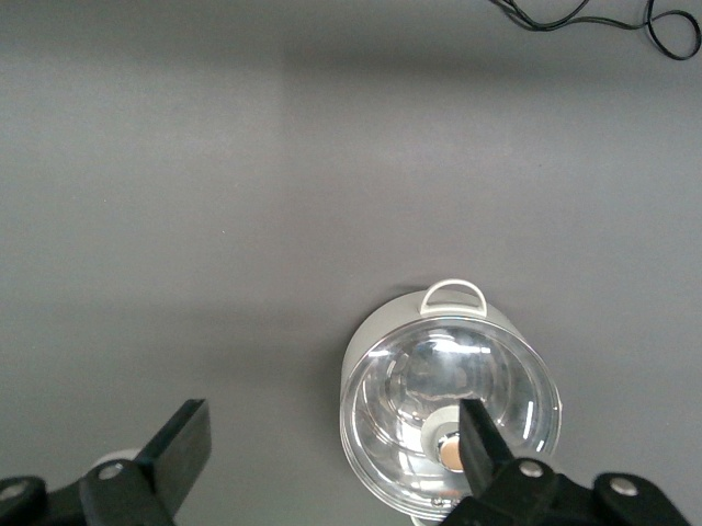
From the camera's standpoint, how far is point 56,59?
536 mm

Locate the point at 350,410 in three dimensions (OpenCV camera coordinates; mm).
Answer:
(-4, 161, 468)

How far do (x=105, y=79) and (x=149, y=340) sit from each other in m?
0.349

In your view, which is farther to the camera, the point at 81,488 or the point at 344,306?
the point at 344,306

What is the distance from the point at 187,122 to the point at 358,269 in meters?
0.292

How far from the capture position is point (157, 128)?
0.546 m

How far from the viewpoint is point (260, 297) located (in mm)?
578

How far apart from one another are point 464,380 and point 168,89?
0.541 metres

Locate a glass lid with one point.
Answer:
[450, 421]

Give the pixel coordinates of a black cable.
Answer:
(592,21)

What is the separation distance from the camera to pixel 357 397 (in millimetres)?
474

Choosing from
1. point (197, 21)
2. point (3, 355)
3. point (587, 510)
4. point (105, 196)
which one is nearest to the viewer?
point (587, 510)

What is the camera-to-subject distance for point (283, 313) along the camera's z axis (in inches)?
22.86

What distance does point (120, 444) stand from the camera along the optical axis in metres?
0.616

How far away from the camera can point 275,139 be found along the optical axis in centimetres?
54.5

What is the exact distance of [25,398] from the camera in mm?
607

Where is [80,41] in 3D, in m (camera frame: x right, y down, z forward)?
(-0.346, -0.283, 0.532)

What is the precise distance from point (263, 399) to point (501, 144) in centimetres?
47.3

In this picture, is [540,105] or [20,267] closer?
[540,105]
